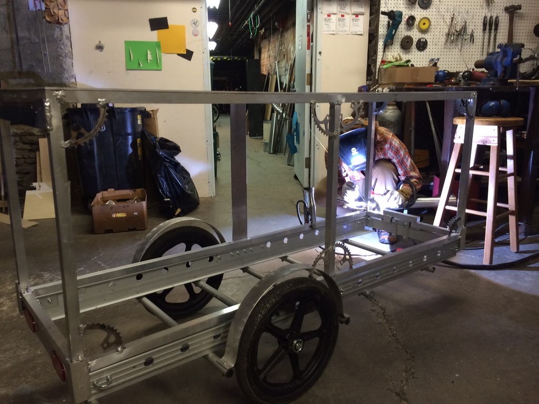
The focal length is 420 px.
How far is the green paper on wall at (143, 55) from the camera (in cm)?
420.3
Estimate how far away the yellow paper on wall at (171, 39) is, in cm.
421.1
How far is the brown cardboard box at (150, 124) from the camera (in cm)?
435.9
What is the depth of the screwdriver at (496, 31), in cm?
433.6
